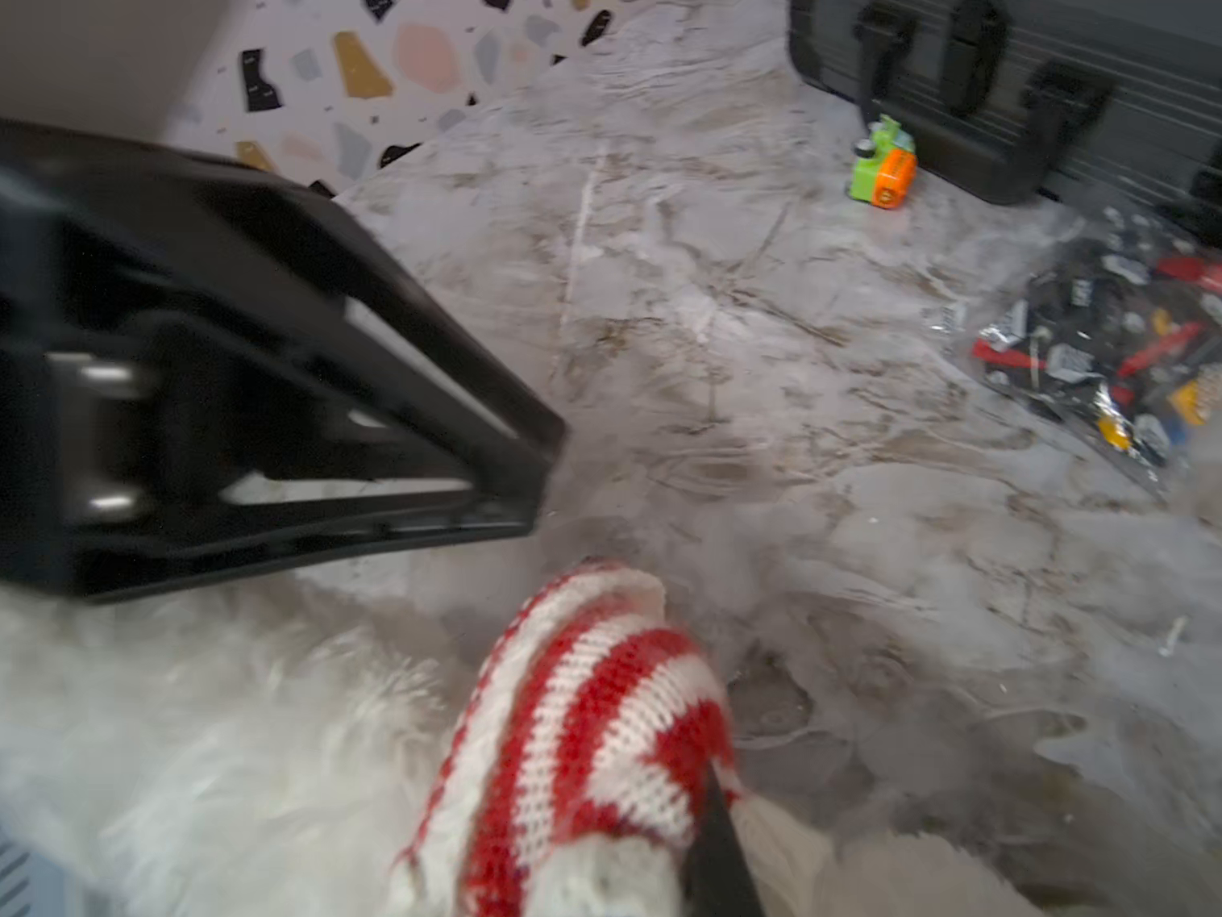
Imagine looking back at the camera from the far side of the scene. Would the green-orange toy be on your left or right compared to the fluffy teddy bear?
left
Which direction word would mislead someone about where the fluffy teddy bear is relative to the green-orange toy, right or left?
right
